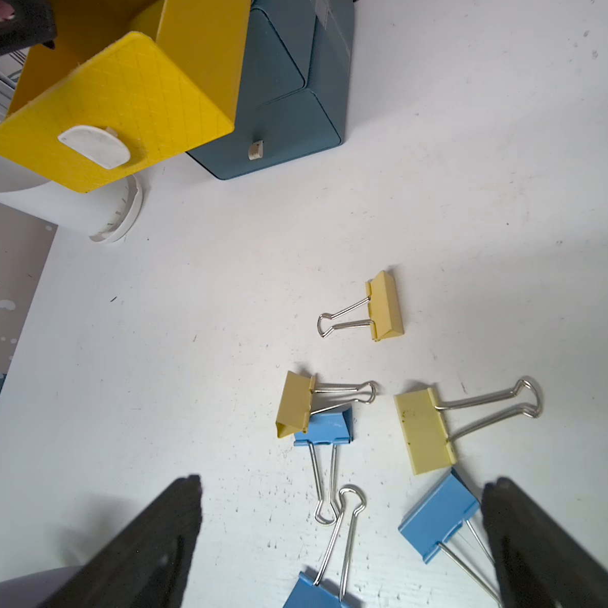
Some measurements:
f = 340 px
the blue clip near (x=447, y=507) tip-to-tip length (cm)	5.1
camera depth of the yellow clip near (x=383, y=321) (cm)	28.9
